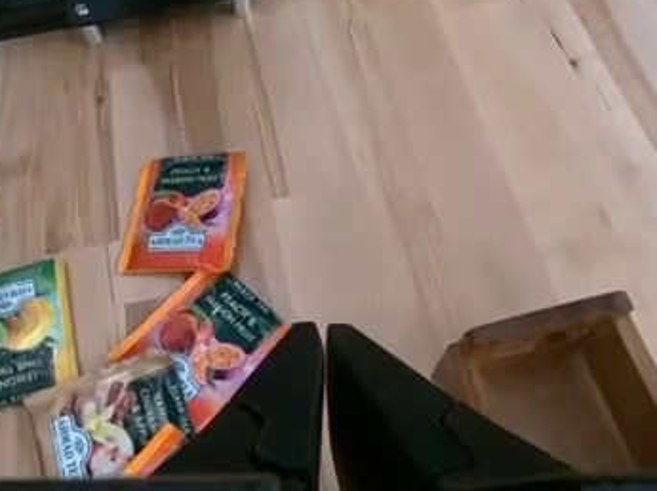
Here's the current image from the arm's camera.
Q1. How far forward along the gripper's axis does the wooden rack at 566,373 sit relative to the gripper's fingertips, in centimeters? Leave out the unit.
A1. 15.4

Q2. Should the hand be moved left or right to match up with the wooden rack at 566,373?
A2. right

